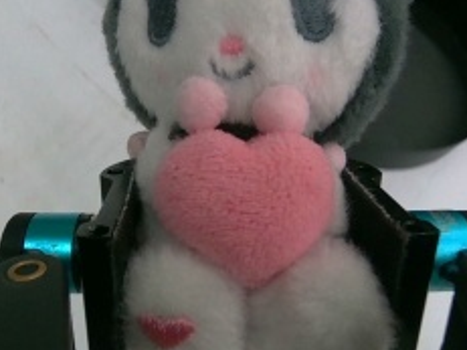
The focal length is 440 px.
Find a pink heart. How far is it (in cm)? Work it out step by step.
Position in the image: (247, 205)
Edge pixels: (178, 143), (315, 240)
Span in pixels = sqrt((315 - 178)^2 + (240 - 143)^2) = 168 px
Physical span: about 3.0 cm
Depth = focal length * physical span / span in pixels = 440 * 3.0 / 168 = 7.9 cm
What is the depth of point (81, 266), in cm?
7.8
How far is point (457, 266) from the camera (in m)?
0.073
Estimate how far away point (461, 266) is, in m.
0.071
